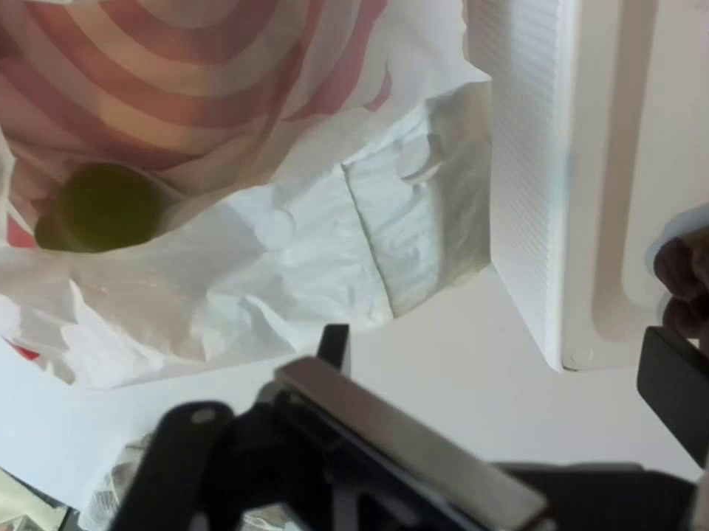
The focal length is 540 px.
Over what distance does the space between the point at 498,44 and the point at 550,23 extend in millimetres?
67

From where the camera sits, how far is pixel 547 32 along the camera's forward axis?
24.2cm

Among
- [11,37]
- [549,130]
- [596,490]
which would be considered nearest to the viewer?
[596,490]

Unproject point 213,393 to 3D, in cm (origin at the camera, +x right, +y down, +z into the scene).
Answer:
(-15.9, 14.6, 62.8)

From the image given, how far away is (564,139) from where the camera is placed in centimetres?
25.4

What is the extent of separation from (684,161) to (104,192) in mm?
391

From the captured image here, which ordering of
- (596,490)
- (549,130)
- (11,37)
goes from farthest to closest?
(11,37) → (549,130) → (596,490)

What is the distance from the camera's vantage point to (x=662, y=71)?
9.53 inches

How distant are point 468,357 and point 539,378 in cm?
9.2

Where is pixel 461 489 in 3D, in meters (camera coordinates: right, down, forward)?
(0.016, 0.032, 0.077)

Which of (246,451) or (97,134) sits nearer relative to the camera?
(246,451)

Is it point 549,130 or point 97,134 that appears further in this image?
point 97,134

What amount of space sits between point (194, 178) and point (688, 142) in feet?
1.14

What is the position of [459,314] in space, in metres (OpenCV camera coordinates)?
(0.106, 0.049, 0.537)

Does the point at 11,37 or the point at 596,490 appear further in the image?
the point at 11,37

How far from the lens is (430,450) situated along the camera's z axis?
87mm

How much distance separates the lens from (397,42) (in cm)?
36.2

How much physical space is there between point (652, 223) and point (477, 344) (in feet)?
0.97

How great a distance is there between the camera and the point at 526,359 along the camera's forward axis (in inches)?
22.64

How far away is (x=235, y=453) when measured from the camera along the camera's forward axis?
4.10 inches

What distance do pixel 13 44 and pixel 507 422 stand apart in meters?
0.58

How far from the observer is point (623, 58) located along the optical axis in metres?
0.24

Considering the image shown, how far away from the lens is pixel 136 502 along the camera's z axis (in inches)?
3.23
